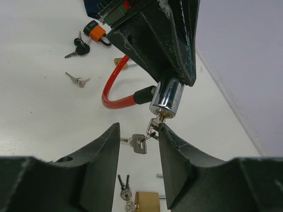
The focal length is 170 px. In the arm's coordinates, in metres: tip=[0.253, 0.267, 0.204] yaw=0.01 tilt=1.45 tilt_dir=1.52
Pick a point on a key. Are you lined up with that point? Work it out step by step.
Key: pixel (155, 125)
Spot straight below the gripper: (84, 167)
Gap right in the image ≈ 0.010 m
Gap up in the image ≈ 0.000 m
Image right, in the arm's axes = (cos(yaw), sin(yaw)) = (cos(0.01), sin(0.01)) = (1.000, 0.010)
Image up, in the arm's axes = (-sin(yaw), cos(yaw)) = (-0.010, 1.000)
Move = gap right * image right + gap up * image up = 0.010 * (1.000, 0.010) + 0.000 * (-0.010, 1.000) = (0.010, 0.000) m
Goal = tip + move = (0.253, 0.267) + (0.010, 0.000) = (0.263, 0.267) m
Length of the move = sqrt(0.010^2 + 0.000^2) = 0.010 m
Lined up (within 0.02 m)? 0.010 < 0.02, so yes
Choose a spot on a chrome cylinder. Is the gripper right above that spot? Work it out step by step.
Chrome cylinder: pixel (167, 97)
Spot straight below the gripper: (84, 167)
Gap right in the image ≈ 0.015 m
Gap up in the image ≈ 0.021 m
Image right, in the arm's axes = (cos(yaw), sin(yaw)) = (cos(0.01), sin(0.01)) = (1.000, 0.010)
Image up, in the arm's axes = (-sin(yaw), cos(yaw)) = (-0.010, 1.000)
Move = gap right * image right + gap up * image up = 0.015 * (1.000, 0.010) + 0.021 * (-0.010, 1.000) = (0.015, 0.021) m
Goal = tip + move = (0.253, 0.267) + (0.015, 0.021) = (0.268, 0.288) m
Length of the move = sqrt(0.015^2 + 0.021^2) = 0.026 m
Lined up (within 0.02 m)? 0.026 >= 0.02, so no
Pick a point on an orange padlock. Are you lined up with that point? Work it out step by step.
Orange padlock: pixel (96, 32)
Spot straight below the gripper: (84, 167)
Gap right in the image ≈ -0.032 m (measured parallel to the ground, though from here the point appears right of the landing spot)
Gap up in the image ≈ 0.315 m
Image right, in the arm's axes = (cos(yaw), sin(yaw)) = (cos(0.01), sin(0.01)) = (1.000, 0.010)
Image up, in the arm's axes = (-sin(yaw), cos(yaw)) = (-0.010, 1.000)
Move = gap right * image right + gap up * image up = -0.032 * (1.000, 0.010) + 0.315 * (-0.010, 1.000) = (-0.035, 0.315) m
Goal = tip + move = (0.253, 0.267) + (-0.035, 0.315) = (0.218, 0.582) m
Length of the move = sqrt((-0.035)^2 + 0.315^2) = 0.317 m
Lined up (within 0.02 m)? 0.317 >= 0.02, so no
